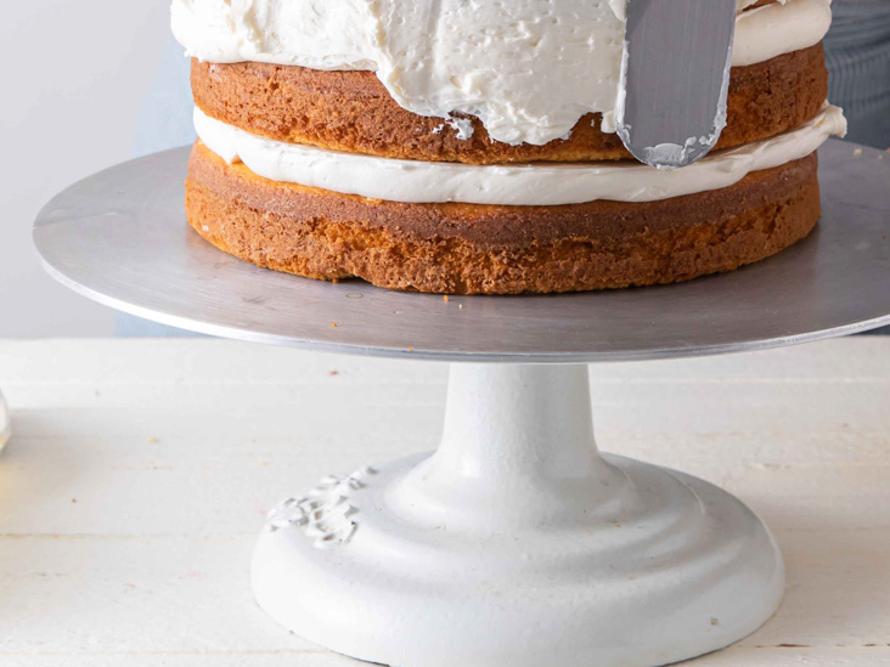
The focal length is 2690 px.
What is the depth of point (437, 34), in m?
0.81
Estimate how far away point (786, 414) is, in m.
1.04
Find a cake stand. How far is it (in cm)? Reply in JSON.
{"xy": [524, 424], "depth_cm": 87.7}
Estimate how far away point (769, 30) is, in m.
0.85
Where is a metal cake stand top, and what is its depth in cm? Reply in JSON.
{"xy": [721, 315], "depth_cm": 80.8}
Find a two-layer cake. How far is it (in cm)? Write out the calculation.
Position in the image: (476, 67)
Edges: (174, 28), (841, 122)
Size in the image = √((841 − 174)² + (122 − 28)²) = 674 px
Real size ≈ 21.0 cm
Distance from the camera = focal length × real size / size in the image = 2690 × 21.0 / 674 = 83.8 cm
